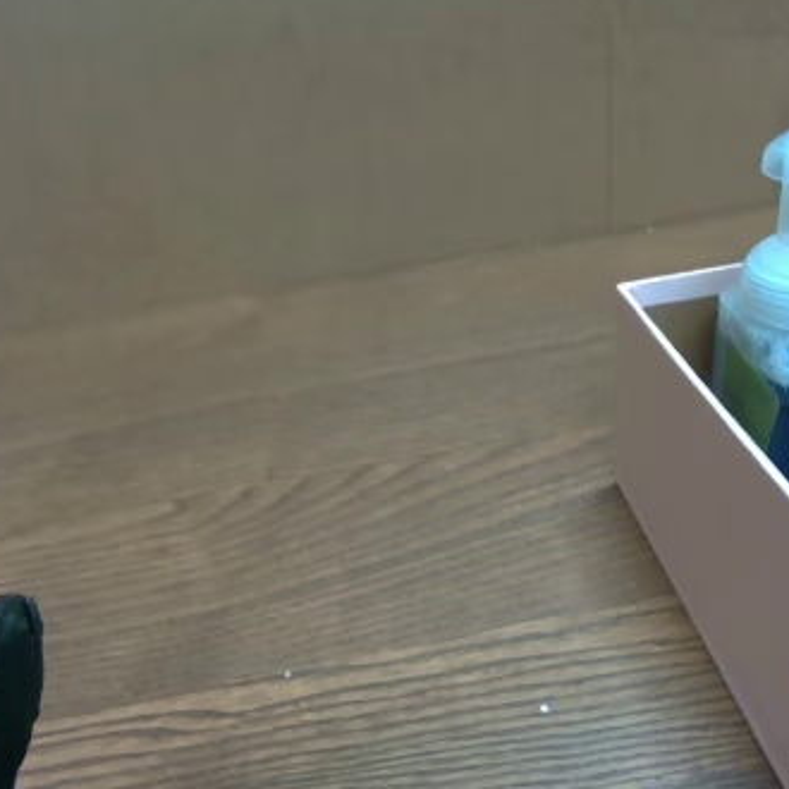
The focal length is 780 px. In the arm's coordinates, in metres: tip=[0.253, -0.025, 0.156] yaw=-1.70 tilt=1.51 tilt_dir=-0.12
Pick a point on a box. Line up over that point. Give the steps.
Box: pixel (711, 491)
Going straight down, the gripper lands: below the image
Offset right in the image ≈ 0.080 m
Offset up in the image ≈ 0.126 m
Image right, in the arm's axes = (cos(yaw), sin(yaw)) = (cos(-1.70), sin(-1.70)) = (-0.129, -0.992)
Image up, in the arm's axes = (-sin(yaw), cos(yaw)) = (0.992, -0.129)
Move = offset right × image right + offset up × image up = 0.080 × (-0.129, -0.992) + 0.126 × (0.992, -0.129) = (0.115, -0.096) m
New position = tip + move = (0.253, -0.025) + (0.115, -0.096) = (0.368, -0.121) m
Length of the move = √(0.115² + (-0.096)²) = 0.150 m
Lined up to begin with (within 0.02 m)? 0.150 ≥ 0.02, so no
